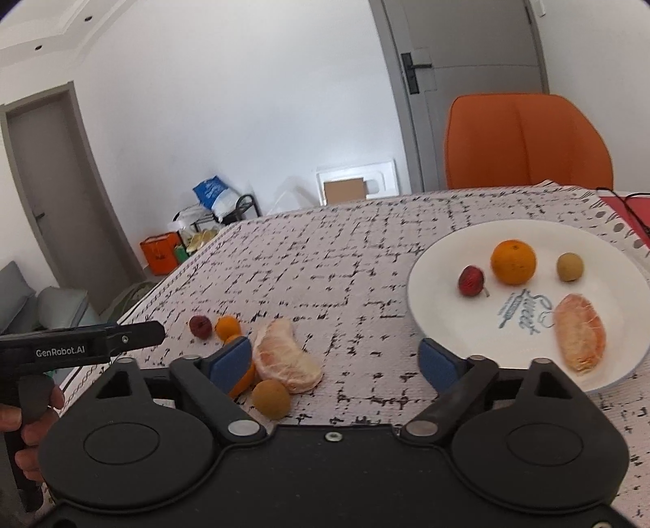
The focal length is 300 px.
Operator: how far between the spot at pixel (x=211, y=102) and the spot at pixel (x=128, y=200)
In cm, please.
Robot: 130.6 centimetres.
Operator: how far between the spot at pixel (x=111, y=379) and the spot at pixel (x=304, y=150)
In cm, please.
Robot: 178.7 centimetres.
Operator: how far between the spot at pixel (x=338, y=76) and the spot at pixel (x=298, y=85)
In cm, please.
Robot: 23.8 centimetres.
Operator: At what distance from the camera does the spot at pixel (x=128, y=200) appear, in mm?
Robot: 2239 millimetres.
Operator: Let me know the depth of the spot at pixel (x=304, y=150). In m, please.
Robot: 1.695 metres.
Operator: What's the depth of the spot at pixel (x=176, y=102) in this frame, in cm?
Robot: 166.6 centimetres.
